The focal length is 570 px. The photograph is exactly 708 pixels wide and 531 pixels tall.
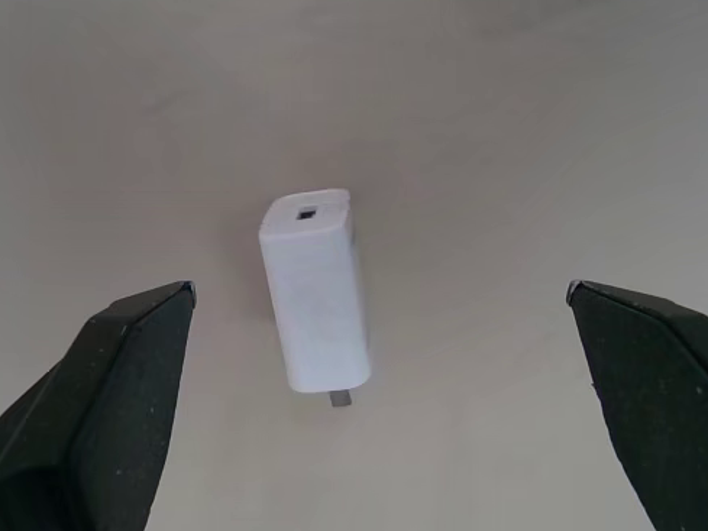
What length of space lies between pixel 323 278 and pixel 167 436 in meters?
0.070

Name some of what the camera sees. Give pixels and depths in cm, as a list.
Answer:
- white charger (316,291): 15.1 cm

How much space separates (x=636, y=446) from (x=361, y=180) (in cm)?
10.5

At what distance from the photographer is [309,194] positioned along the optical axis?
0.168m

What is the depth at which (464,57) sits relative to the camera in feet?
0.499

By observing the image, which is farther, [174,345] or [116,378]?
[174,345]

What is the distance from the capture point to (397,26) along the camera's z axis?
15.0 centimetres

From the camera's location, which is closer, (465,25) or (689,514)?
(689,514)

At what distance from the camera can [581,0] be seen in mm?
146

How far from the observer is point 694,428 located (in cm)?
7.1

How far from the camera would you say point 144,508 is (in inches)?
2.97

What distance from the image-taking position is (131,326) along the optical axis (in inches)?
2.90

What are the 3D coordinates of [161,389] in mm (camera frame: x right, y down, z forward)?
(-28, 18, 83)

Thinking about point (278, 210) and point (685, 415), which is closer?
point (685, 415)

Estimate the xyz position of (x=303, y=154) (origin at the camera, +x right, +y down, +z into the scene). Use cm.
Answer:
(-1.5, -3.3, 16.6)

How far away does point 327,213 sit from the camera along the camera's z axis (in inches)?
5.99

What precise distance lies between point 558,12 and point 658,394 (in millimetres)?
107

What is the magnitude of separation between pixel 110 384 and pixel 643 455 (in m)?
0.073
